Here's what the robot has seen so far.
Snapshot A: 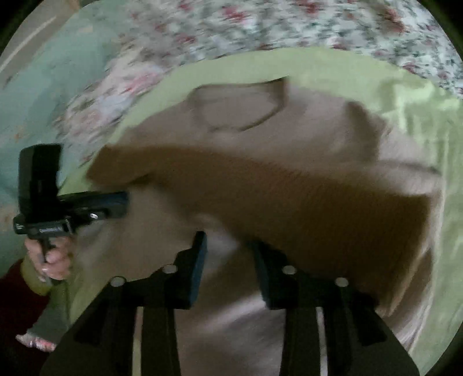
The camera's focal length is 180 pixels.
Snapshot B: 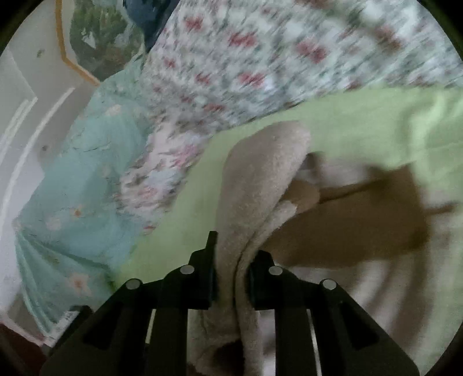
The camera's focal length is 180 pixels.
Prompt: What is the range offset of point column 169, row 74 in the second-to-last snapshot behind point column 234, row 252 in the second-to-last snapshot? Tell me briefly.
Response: 26.4 centimeters more distance.

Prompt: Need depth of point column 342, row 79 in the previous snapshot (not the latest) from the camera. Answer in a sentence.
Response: It's 16.2 centimeters away.

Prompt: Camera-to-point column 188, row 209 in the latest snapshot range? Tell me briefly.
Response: Approximately 46.1 centimeters.

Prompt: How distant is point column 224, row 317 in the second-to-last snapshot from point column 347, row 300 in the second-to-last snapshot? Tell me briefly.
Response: Straight line: 8.7 centimeters.

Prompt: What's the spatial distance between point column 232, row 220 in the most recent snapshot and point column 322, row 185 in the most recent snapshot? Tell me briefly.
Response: About 16.1 centimeters, straight-line.

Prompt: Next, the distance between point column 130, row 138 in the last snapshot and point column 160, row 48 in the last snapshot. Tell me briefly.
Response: About 35.4 centimeters apart.

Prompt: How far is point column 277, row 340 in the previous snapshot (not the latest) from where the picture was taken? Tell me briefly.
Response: 8.9 centimeters from the camera.

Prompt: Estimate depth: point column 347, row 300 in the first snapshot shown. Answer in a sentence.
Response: That's 5.2 centimeters.

